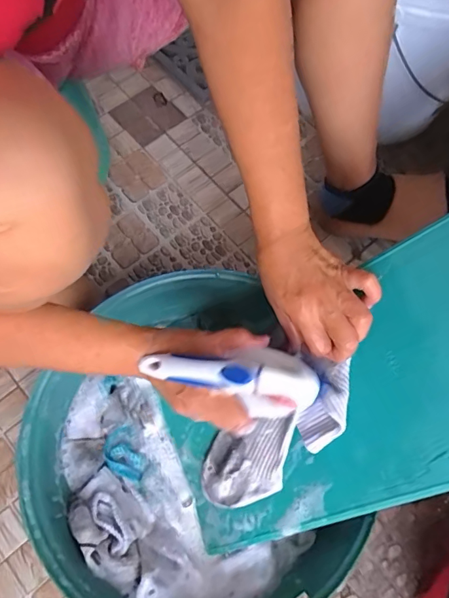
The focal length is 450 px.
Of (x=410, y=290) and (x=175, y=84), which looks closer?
(x=410, y=290)

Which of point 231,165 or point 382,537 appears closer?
point 382,537

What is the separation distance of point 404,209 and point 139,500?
0.515 meters

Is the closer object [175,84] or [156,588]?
[156,588]

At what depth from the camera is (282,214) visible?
395 mm

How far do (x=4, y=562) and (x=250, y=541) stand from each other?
29.3cm

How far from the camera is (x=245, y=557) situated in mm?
480

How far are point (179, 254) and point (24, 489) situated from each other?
362 millimetres

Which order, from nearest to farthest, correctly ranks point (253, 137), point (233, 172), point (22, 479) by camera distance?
point (253, 137)
point (22, 479)
point (233, 172)

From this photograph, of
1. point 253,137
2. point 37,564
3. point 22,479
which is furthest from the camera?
point 37,564

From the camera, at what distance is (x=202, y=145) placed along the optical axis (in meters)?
0.739

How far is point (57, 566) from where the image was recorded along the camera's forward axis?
0.424 m

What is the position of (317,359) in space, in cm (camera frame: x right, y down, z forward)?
(8.5, 5.6, 41.4)

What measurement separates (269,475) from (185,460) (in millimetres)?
122

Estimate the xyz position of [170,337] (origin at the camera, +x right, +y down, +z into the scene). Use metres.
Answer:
(-0.050, 0.036, 0.418)

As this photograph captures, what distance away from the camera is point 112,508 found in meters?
0.487

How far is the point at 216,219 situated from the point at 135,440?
1.146ft

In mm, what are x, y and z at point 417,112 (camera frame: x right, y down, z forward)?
(299, -288, 698)

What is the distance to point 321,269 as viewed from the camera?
15.78 inches

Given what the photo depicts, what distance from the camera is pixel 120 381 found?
546 millimetres

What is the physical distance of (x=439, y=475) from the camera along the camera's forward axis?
357mm

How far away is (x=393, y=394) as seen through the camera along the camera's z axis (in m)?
0.387

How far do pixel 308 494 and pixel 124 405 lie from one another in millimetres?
244
